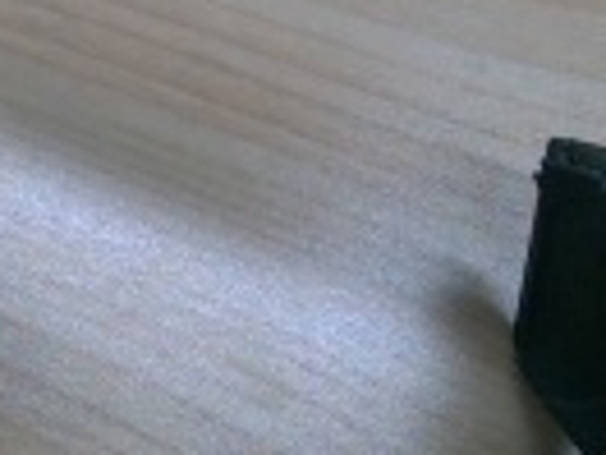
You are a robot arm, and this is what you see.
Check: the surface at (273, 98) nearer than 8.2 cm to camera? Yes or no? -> No
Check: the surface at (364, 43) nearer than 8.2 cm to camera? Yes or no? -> No
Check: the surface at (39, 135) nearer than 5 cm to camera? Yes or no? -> No
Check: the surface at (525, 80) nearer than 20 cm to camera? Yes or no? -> Yes
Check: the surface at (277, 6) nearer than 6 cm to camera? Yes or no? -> No
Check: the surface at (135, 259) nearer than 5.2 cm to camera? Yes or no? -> No
